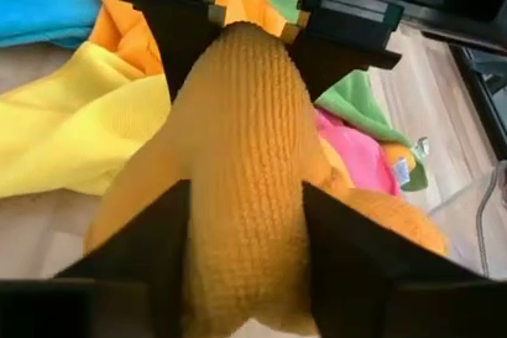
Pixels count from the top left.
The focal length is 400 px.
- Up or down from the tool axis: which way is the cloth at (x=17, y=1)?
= up
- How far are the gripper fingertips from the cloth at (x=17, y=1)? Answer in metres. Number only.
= 0.313
